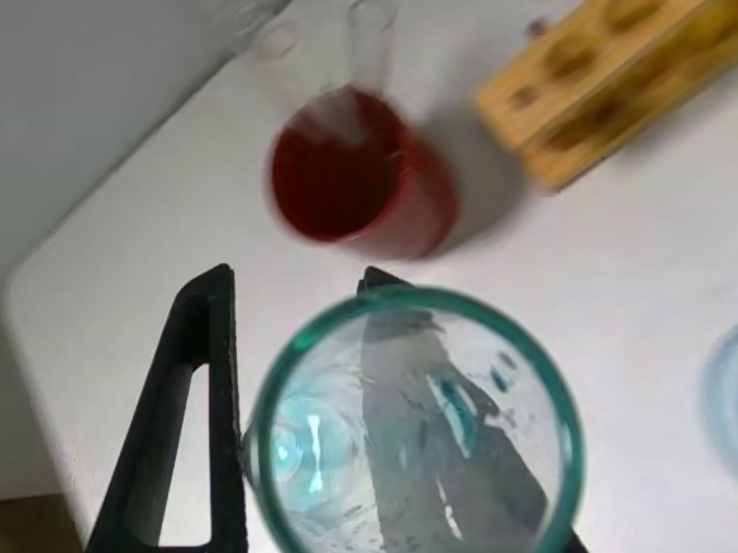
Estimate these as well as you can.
[request] Is the point at 582,194 less than 0.3m away from where the picture was taken? Return a boolean.
[reply] False
[request] Does the point at 134,127 fall at a range of less than 0.25m from the camera? Return a boolean.
[reply] False
[request] How far away does the point at 177,190 sit from the point where this was shot?
[reply] 0.578m
[request] For this image, is the point at 395,257 less than 0.2m away from the camera? Return a boolean.
[reply] False
[request] Give the 3D distance separating the point at 177,190 and the point at 70,111.
[reply] 0.092m
[request] What's the camera depth reading for the point at 70,111?
[reply] 0.539m
[request] What depth would a depth sensor at the camera report for the point at 441,1?
[reply] 0.511m
[request] How far is the point at 377,205 from where the picture was taken?
[reply] 0.493m
